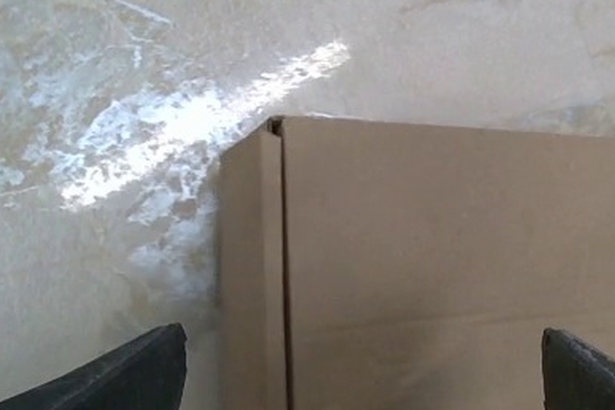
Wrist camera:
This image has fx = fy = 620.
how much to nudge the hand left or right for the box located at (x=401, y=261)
Measured sideways from the fingers, the position of the box located at (x=401, y=261) is 1.0 cm right.
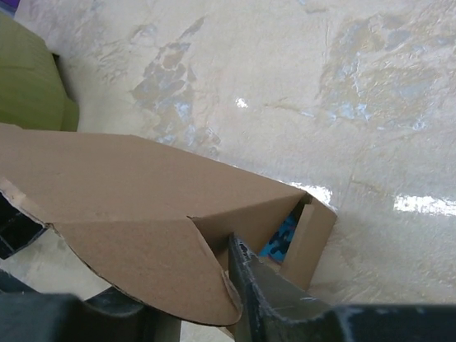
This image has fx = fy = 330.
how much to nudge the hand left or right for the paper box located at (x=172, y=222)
Measured sideways from the fingers, the position of the paper box located at (x=172, y=222) is 1.0 cm left.
